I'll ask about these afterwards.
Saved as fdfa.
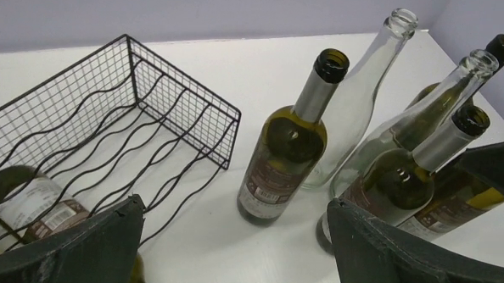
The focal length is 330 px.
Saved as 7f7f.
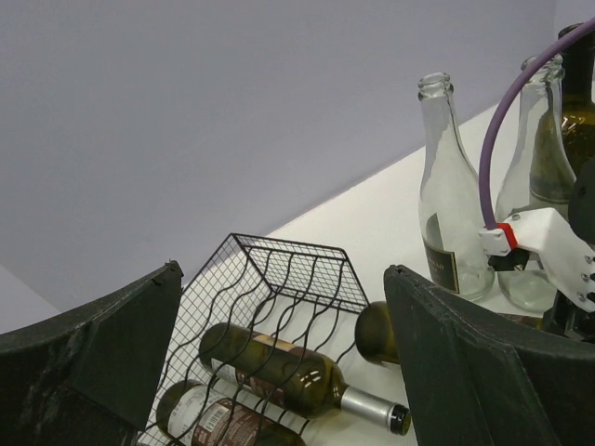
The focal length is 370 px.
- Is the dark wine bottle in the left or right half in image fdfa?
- Left.
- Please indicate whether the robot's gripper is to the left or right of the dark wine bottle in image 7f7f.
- Right.
